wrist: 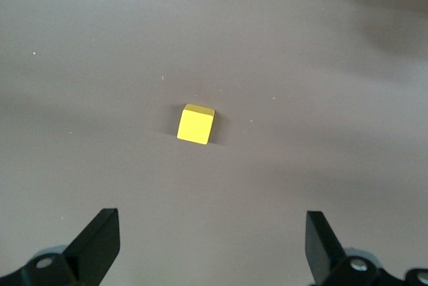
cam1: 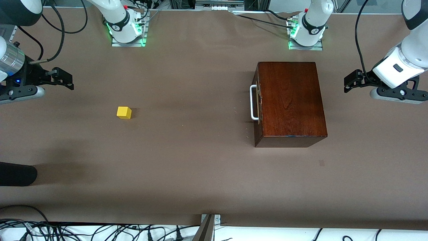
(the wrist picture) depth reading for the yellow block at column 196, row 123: 50.6 cm
